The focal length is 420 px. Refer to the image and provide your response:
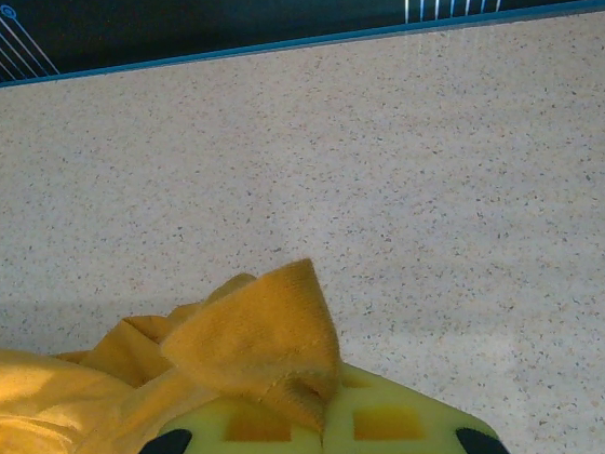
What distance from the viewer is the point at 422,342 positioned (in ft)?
1.08

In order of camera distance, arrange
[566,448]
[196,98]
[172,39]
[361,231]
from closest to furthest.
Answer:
[566,448]
[361,231]
[196,98]
[172,39]

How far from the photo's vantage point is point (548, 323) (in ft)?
1.04

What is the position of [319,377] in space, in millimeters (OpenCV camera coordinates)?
(3, 29, 80)

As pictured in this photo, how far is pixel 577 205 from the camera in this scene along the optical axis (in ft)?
1.17

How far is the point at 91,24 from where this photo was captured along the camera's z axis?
0.56 meters

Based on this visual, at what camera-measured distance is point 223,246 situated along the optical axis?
409 mm

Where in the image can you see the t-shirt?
(260, 341)

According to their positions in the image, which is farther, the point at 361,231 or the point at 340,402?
the point at 361,231

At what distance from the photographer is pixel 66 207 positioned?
1.559ft

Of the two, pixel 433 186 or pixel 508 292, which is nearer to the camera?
pixel 508 292

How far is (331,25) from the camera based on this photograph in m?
0.54

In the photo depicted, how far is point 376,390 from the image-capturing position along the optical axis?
0.07m

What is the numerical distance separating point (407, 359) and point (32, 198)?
44.7 centimetres

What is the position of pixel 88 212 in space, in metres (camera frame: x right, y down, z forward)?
(-0.233, -0.016, 0.465)

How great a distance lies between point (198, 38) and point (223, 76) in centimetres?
8.4

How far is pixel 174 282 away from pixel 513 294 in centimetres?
29.7

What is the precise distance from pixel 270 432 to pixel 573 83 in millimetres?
486
